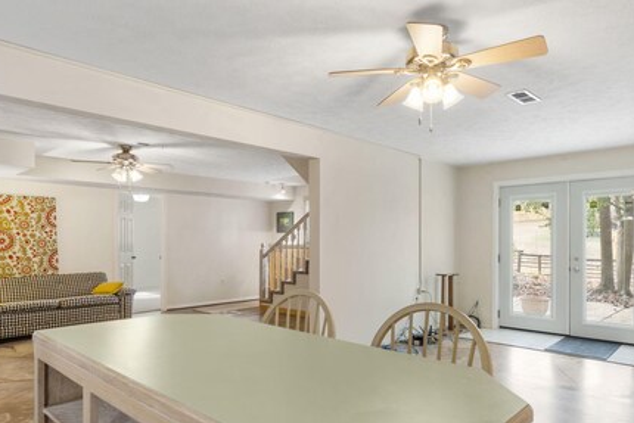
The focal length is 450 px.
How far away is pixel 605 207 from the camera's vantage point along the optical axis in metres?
5.41

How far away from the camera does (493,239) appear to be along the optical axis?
631 cm

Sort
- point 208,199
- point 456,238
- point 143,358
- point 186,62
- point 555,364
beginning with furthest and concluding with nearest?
1. point 208,199
2. point 456,238
3. point 555,364
4. point 186,62
5. point 143,358

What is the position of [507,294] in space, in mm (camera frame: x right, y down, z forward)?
(2740, 1191, 6236)

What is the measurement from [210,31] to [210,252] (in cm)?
674

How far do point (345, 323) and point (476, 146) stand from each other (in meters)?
2.57

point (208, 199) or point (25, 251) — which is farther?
point (208, 199)

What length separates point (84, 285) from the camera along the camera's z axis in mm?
6849

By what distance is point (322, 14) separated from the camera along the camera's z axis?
2.32 m

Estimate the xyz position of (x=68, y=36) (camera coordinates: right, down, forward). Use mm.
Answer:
(-1379, -967, 2634)

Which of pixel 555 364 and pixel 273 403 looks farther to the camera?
pixel 555 364

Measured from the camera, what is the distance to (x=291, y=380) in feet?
3.89

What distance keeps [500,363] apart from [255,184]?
5676 millimetres

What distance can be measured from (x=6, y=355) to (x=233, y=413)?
17.7ft

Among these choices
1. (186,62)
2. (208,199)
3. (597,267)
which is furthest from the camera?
(208,199)

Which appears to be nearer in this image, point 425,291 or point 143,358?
point 143,358

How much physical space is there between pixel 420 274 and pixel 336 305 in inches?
69.4

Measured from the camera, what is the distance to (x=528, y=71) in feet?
9.81

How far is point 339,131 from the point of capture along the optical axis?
4.65 meters

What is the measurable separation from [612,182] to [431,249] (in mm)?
2333

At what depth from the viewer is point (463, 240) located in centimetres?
661

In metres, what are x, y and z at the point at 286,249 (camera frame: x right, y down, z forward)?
(-0.43, 0.57, 6.49)

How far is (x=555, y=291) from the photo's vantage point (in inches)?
227
